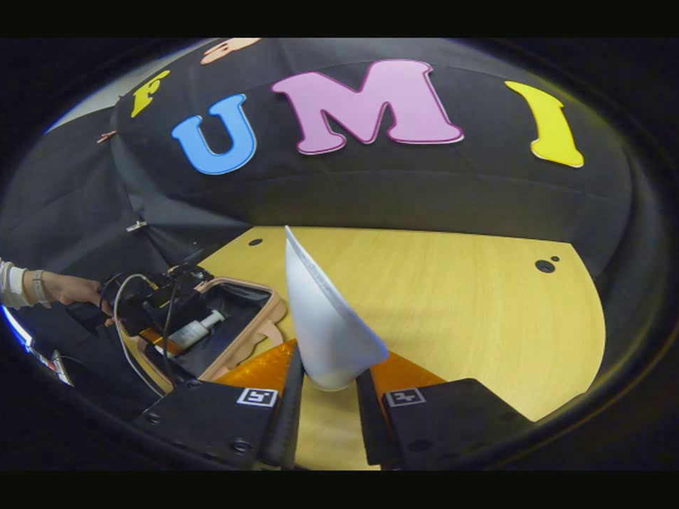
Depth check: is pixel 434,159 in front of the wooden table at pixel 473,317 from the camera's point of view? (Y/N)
N

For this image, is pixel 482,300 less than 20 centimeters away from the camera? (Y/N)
N

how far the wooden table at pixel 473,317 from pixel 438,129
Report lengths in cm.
44.1 centimeters

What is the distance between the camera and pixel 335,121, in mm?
406 millimeters

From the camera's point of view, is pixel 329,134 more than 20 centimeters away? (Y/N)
Y

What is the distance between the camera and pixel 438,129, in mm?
339 millimeters

